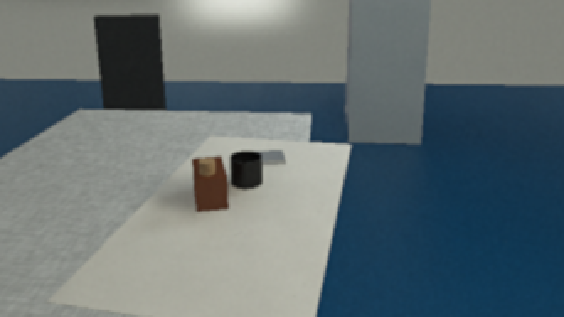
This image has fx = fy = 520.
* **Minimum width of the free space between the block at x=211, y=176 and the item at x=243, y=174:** 15 millimetres
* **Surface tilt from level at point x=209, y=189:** 90°
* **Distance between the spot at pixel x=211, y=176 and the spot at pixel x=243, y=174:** 91 millimetres
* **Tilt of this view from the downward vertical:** 68°
